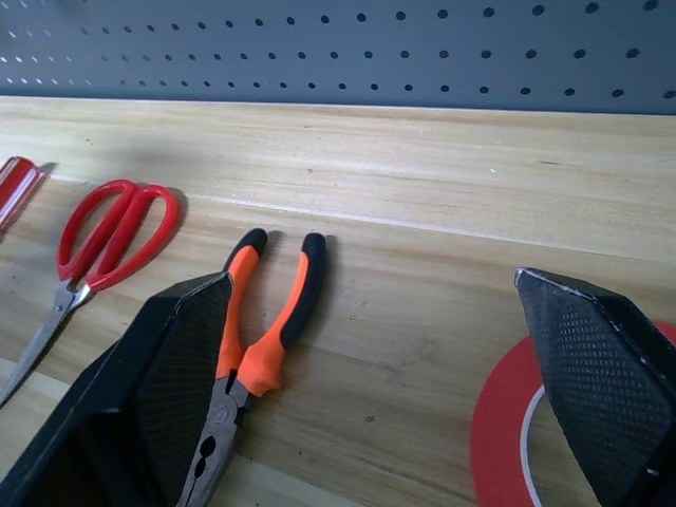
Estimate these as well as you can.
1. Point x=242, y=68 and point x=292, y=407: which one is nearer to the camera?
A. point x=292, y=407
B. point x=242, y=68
A
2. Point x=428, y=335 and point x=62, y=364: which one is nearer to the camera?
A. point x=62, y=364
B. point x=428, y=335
B
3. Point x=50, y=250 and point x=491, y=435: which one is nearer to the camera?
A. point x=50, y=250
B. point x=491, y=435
B
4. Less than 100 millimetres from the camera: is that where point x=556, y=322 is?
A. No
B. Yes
B
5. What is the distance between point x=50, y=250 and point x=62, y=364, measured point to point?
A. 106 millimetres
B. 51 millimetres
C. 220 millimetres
A
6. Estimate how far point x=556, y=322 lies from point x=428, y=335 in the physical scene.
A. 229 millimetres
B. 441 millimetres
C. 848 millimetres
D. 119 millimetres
D
